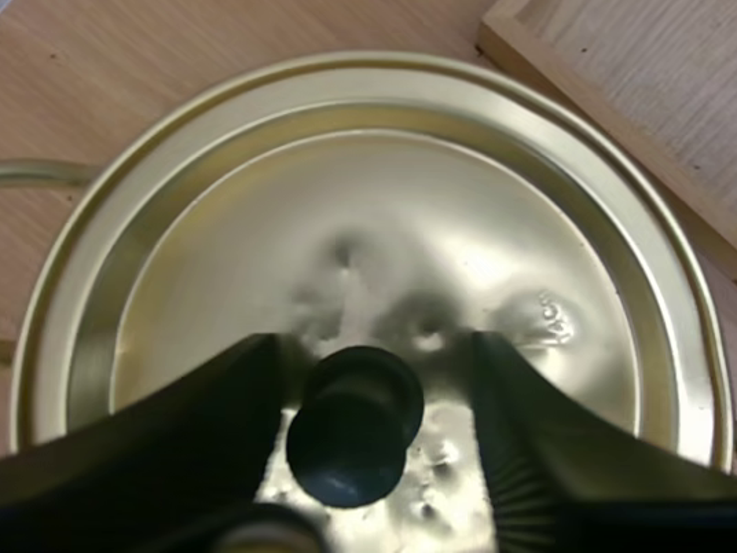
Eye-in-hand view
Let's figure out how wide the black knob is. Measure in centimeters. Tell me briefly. I'd estimate 2.3 centimeters.
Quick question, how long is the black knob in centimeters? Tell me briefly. Roughly 3.7 centimeters.
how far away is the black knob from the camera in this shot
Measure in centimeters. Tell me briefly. Approximately 10.4 centimeters.
